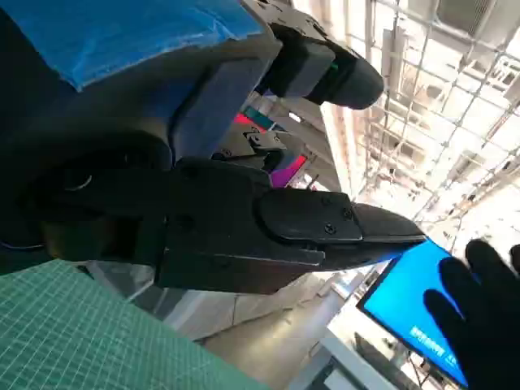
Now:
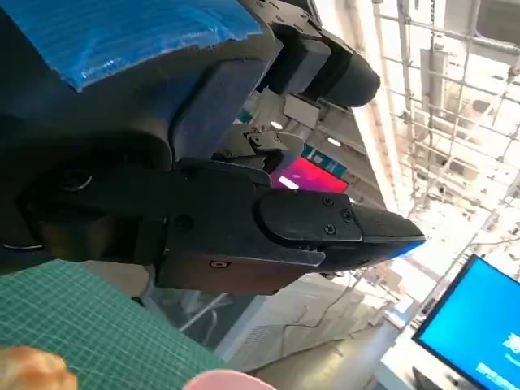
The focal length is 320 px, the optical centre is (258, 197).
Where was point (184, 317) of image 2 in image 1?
[133, 285]
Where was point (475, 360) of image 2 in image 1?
[410, 324]
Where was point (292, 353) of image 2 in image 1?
[242, 322]
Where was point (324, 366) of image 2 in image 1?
[273, 333]
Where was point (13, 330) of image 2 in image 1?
out of view
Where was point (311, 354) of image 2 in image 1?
[261, 322]
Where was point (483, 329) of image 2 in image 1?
[419, 297]
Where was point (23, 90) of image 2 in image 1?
on the gripper
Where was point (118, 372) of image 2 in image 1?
[46, 342]
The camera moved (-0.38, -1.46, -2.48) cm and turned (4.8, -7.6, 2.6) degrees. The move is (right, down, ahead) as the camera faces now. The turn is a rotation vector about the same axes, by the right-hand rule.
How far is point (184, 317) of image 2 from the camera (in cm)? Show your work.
In image 1: (133, 285)
Lens distortion: small
With the camera's turn undone = (133, 285) rotated by (-4.8, 7.6, -2.6) degrees = (182, 315)
Parallax in x = 182 − 184 = -2 px, too small to triangulate
Depth by eye ≈ 127.5 cm
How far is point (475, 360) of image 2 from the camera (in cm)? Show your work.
In image 1: (410, 324)
Lens distortion: small
With the camera's turn undone = (410, 324) rotated by (-4.8, 7.6, -2.6) degrees = (481, 359)
Parallax in x = 481 − 475 = 6 px, too small to triangulate
Depth by eye ≈ 96.1 cm
